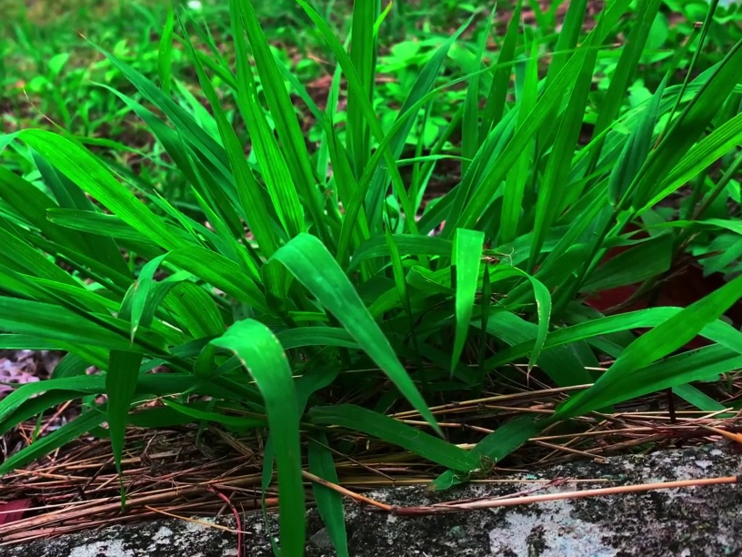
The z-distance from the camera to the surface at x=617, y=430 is 41.4 cm.
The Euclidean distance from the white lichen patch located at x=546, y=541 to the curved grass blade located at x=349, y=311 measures 14.5 cm.
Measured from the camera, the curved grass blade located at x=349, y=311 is 32.0 cm away.
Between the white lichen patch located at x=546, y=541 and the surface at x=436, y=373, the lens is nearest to the white lichen patch located at x=546, y=541.
